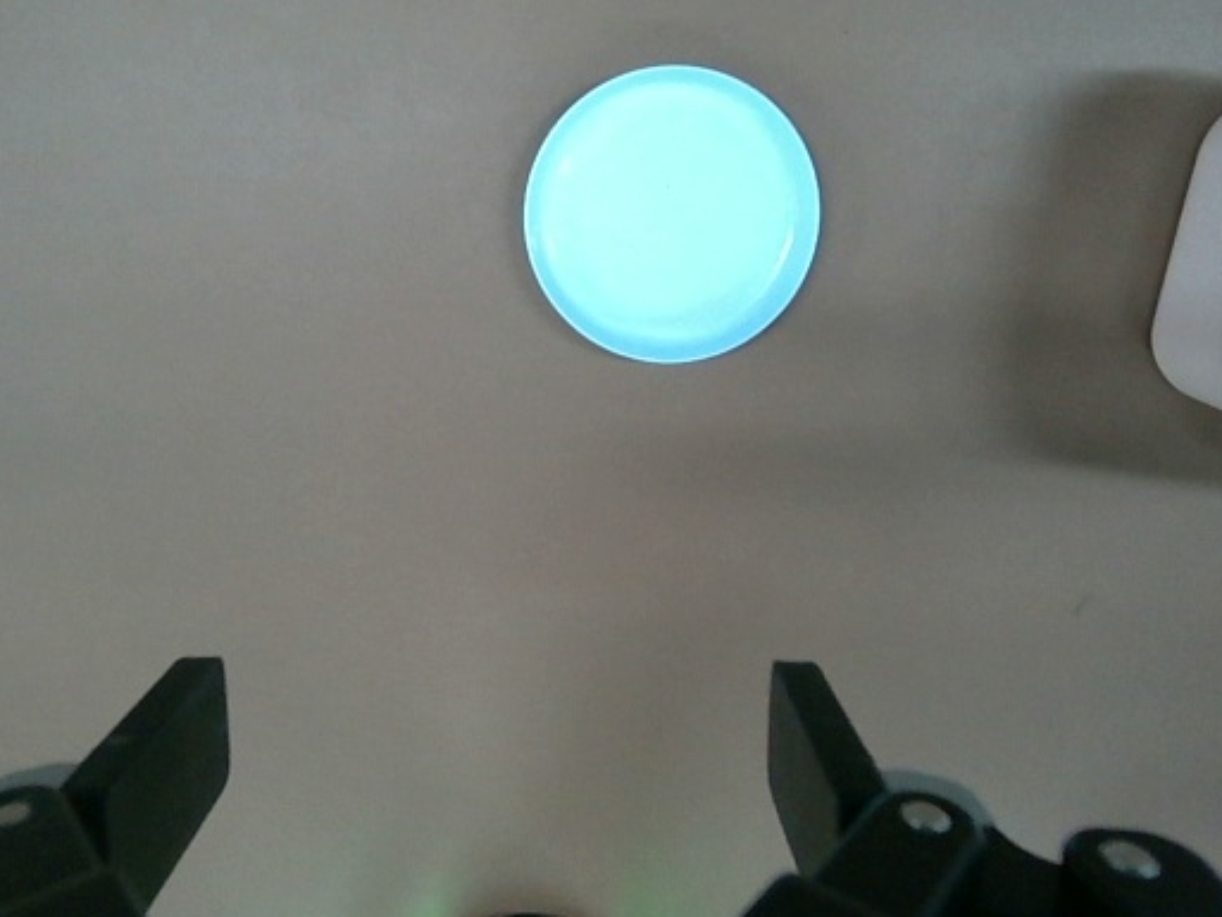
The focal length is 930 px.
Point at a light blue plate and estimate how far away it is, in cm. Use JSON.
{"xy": [672, 189], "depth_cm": 59.0}
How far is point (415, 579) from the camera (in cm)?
65.3
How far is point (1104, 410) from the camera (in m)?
0.613
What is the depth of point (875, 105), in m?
0.583
